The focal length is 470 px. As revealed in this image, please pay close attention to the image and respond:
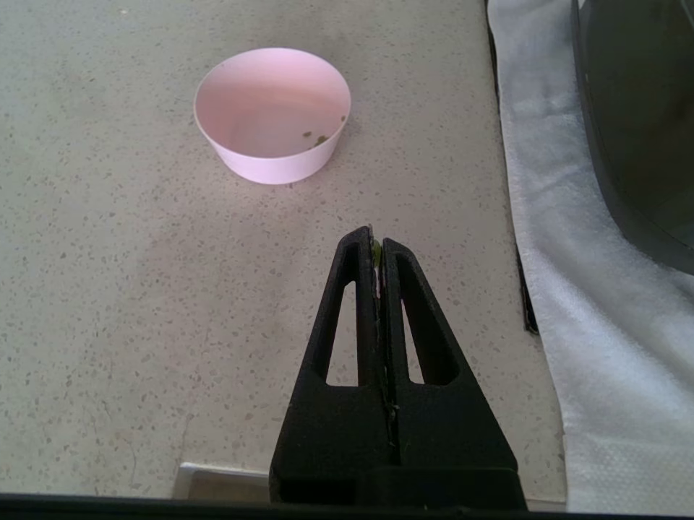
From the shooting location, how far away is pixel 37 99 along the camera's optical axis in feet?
1.33

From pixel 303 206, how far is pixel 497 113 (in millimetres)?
197

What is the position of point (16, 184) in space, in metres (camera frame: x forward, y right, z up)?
(0.360, -0.263, 0.060)

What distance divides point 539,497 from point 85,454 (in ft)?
0.87

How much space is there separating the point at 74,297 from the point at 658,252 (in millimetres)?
393

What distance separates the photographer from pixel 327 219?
0.36 m

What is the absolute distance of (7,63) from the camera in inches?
16.74

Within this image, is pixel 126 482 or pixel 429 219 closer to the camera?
pixel 126 482

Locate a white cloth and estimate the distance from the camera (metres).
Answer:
(585, 375), 0.301 metres

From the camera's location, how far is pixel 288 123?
0.40 m

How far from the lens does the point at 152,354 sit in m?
0.30

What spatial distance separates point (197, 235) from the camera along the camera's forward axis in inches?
13.57

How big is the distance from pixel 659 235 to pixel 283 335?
245 millimetres

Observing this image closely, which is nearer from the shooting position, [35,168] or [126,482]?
[126,482]

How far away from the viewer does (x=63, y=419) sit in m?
0.28

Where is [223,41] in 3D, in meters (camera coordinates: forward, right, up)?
(0.458, -0.122, 0.215)

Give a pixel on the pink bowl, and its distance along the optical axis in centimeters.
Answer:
(272,114), 40.9 centimeters

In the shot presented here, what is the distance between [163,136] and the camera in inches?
15.43
